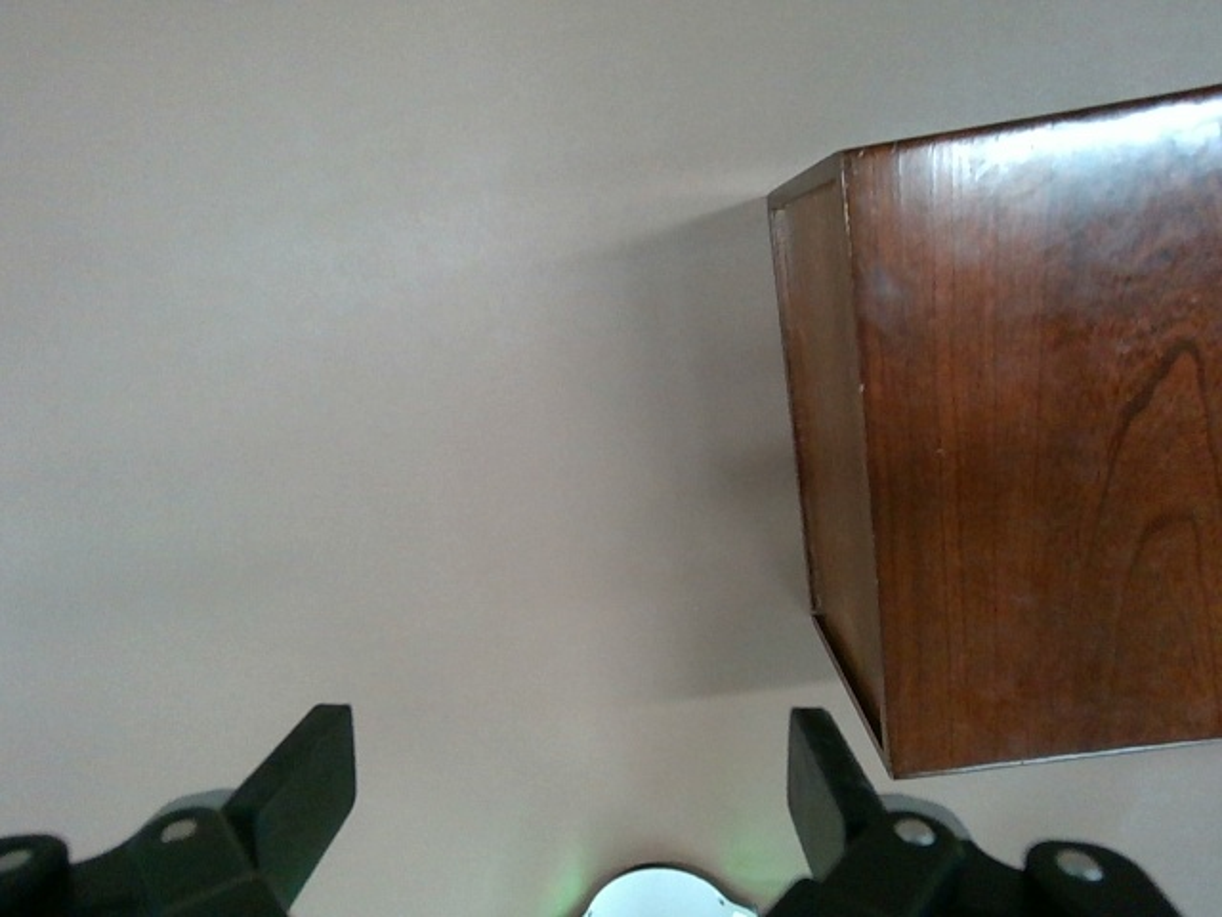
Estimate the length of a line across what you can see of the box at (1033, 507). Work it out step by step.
Real span ≈ 33.9 cm
Opposite edges: (991, 127), (1061, 755)
Span in the image = sqrt((1061 - 991)^2 + (755 - 127)^2) = 632 px
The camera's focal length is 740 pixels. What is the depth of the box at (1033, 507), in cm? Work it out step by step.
Depth = focal length * real span / span in the image = 740 * 33.9 / 632 = 39.7 cm
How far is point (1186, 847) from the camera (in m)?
0.673
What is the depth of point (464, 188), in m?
0.556
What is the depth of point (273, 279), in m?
0.578
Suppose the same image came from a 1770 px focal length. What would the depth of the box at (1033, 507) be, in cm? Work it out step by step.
Depth = focal length * real span / span in the image = 1770 * 33.9 / 632 = 94.9 cm
